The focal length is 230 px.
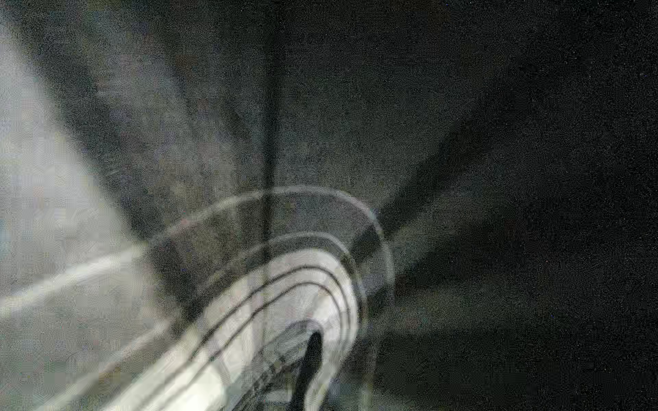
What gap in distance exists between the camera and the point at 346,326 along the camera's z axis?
0.227 ft

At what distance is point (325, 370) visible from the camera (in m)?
0.066

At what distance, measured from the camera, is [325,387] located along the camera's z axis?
2.27 inches

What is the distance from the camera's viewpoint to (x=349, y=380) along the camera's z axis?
0.057 meters

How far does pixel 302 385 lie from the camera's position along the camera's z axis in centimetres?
6.3
